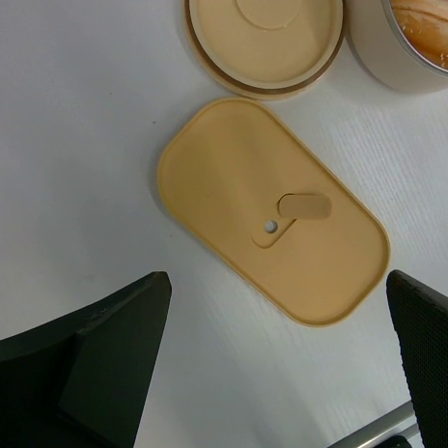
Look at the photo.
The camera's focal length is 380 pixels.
Operator: If this photo were printed and then turned round through a half circle, which side would the bun be on, left or right?
Robot: left
Operator: With the picture turned half a revolution, where would the gripper lie relative to the bun, right or left?
Robot: right
